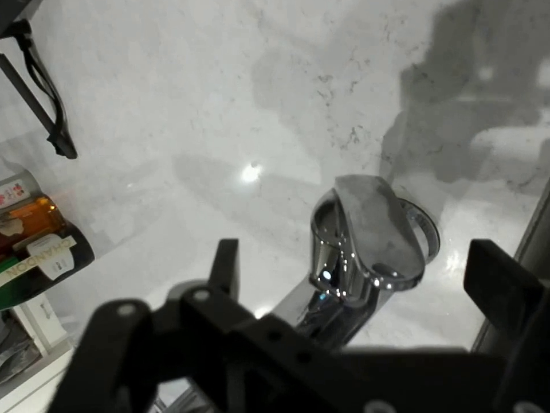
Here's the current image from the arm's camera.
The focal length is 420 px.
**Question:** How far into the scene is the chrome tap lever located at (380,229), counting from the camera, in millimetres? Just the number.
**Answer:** 168

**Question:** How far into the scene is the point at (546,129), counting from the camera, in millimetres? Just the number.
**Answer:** 187

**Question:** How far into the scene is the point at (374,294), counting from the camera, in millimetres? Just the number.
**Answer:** 211

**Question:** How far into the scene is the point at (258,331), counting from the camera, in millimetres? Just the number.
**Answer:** 92

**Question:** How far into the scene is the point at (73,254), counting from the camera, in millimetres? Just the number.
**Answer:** 730

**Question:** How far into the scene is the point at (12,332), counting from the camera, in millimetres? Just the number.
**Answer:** 2402

